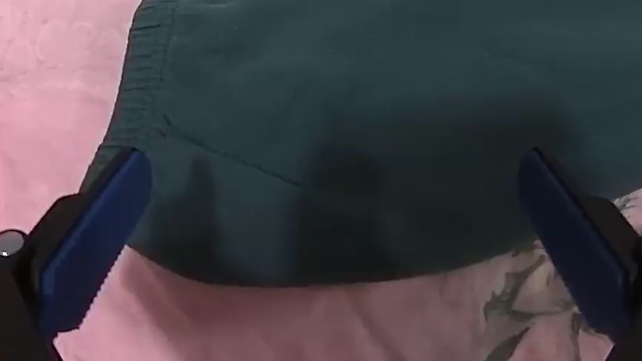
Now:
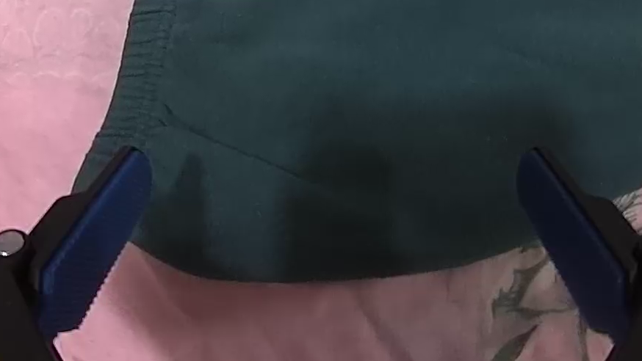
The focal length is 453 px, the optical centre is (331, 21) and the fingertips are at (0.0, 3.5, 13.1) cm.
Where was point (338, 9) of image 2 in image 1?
[329, 19]
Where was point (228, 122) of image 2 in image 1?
[222, 130]
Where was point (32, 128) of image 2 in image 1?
[37, 137]
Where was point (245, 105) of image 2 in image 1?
[239, 114]
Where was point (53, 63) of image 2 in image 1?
[56, 75]
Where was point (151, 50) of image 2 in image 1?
[151, 63]
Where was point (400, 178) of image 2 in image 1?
[391, 183]
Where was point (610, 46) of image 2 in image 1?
[602, 51]
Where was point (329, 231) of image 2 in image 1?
[322, 235]
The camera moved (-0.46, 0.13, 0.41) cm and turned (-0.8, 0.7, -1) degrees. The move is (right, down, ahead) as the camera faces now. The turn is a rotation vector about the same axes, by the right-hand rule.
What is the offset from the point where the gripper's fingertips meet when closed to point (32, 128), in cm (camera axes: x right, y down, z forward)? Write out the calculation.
Same point in image 1: (37, 137)
Lens distortion: too large to triangulate
Estimated depth ≈ 16.8 cm
Right of the camera ≈ -13.5 cm
Down from the camera ≈ 4.8 cm
Offset = (right, down, depth) - fingertips = (-13.5, 4.8, 16.8) - (0.0, 3.5, 13.1) = (-13.5, 1.3, 3.7) cm
Between the fingers? no
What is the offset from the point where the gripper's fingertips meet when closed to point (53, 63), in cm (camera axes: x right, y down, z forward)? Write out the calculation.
Same point in image 1: (56, 75)
Lens distortion: too large to triangulate
Estimated depth ≈ 19.1 cm
Right of the camera ≈ -13.6 cm
Down from the camera ≈ 2.0 cm
Offset = (right, down, depth) - fingertips = (-13.6, 2.0, 19.1) - (0.0, 3.5, 13.1) = (-13.6, -1.5, 6.0) cm
Between the fingers? no
